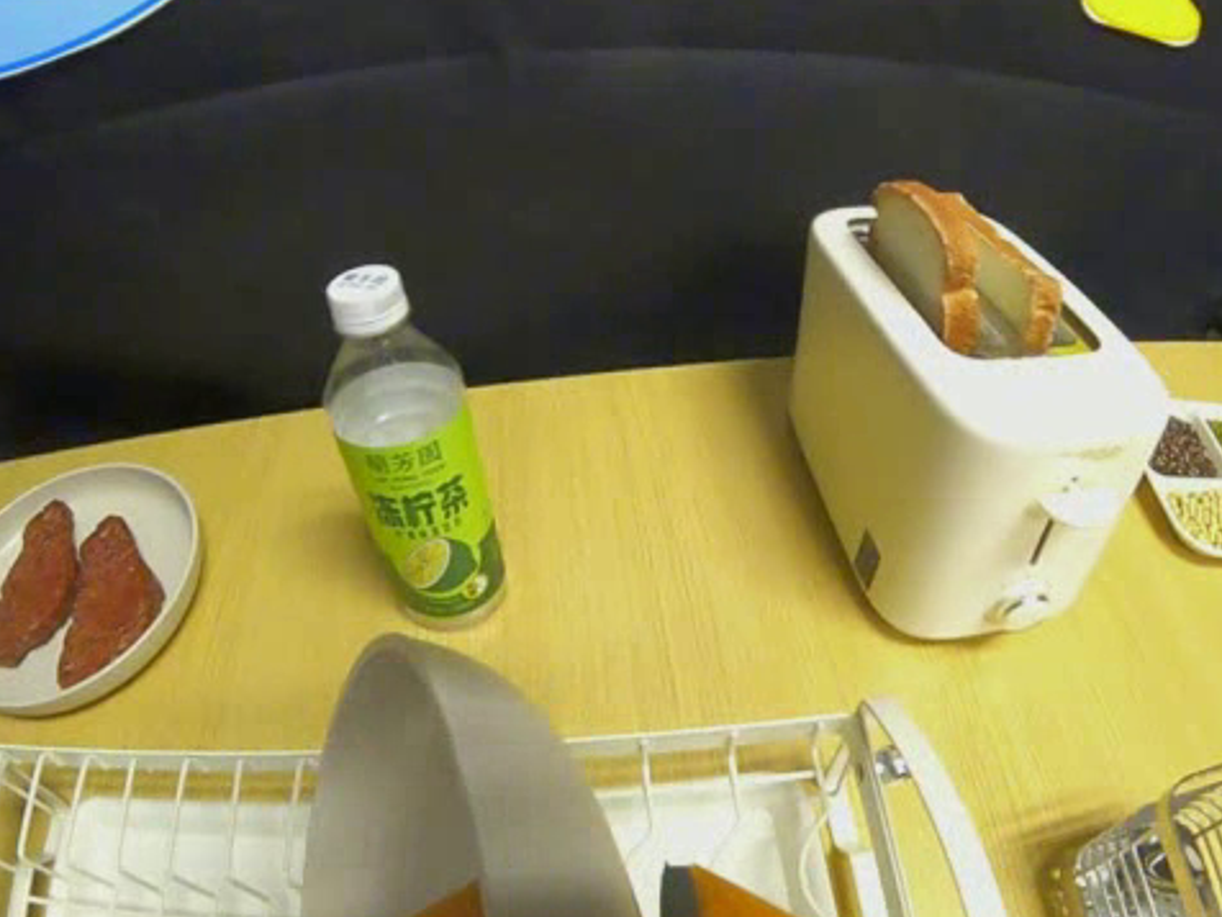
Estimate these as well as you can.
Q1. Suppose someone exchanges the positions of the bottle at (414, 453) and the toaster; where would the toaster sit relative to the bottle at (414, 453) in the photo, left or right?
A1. Left.

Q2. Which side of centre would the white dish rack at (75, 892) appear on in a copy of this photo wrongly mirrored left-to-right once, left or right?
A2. Right.

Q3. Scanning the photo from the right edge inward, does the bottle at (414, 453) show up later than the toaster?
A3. Yes.

